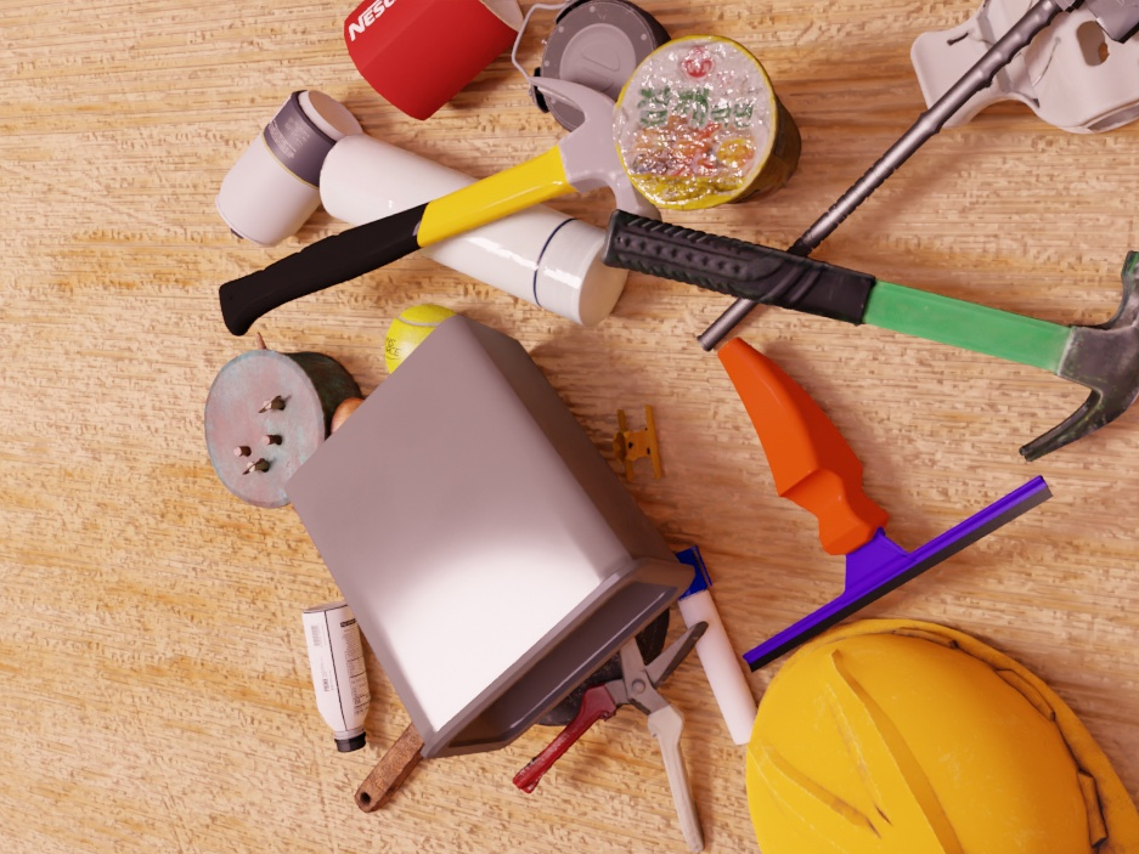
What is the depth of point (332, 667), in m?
0.861
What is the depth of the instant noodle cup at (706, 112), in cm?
67.9
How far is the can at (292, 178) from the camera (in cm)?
84.7
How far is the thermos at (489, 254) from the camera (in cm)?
78.3
